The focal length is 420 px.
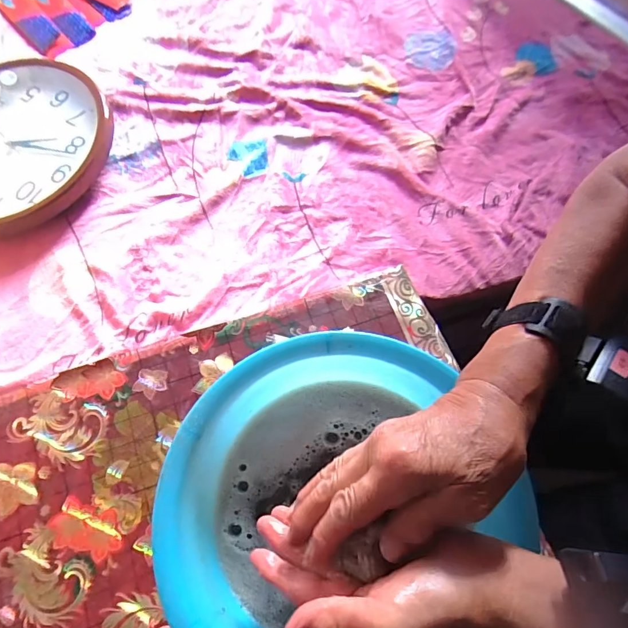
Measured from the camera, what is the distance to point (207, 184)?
2.248 feet

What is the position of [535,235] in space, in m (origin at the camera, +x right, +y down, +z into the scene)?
(0.334, -0.114, 0.648)

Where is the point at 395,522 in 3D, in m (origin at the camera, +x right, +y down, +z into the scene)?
(0.052, 0.134, 0.259)

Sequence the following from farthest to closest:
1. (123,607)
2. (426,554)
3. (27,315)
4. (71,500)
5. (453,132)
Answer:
(453,132) → (27,315) → (71,500) → (123,607) → (426,554)

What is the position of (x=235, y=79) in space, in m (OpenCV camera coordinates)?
(-0.136, -0.399, 0.759)

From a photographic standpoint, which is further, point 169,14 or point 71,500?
point 169,14

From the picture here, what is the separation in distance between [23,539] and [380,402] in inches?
15.14

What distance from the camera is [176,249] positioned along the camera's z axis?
0.635 m

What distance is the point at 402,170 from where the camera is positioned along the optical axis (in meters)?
0.683

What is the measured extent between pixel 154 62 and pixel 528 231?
69.2 cm

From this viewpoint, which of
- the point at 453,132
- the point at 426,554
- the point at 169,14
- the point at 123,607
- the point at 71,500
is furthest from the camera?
the point at 169,14

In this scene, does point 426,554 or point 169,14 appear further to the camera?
point 169,14

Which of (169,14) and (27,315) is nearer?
(27,315)

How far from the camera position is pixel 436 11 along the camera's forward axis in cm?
84.7

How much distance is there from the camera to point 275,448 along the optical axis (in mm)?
410

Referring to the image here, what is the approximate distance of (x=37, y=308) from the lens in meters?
0.596

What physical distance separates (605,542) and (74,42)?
123.8 centimetres

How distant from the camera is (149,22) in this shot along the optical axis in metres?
0.812

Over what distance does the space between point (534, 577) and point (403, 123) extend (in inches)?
26.81

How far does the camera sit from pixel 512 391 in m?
0.277

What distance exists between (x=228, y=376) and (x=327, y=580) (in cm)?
18.0

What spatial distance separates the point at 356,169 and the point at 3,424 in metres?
0.587

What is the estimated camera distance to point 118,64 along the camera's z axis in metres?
0.771
